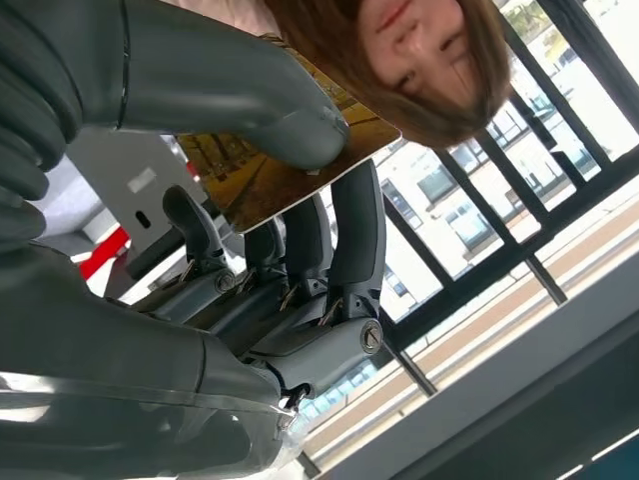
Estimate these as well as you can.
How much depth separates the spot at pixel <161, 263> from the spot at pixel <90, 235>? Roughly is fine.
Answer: Around 98 in.
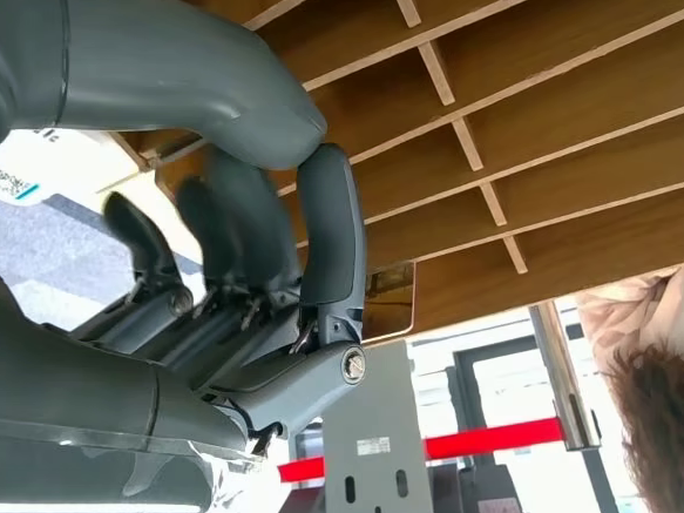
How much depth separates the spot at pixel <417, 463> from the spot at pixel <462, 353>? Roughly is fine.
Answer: Around 109 in.
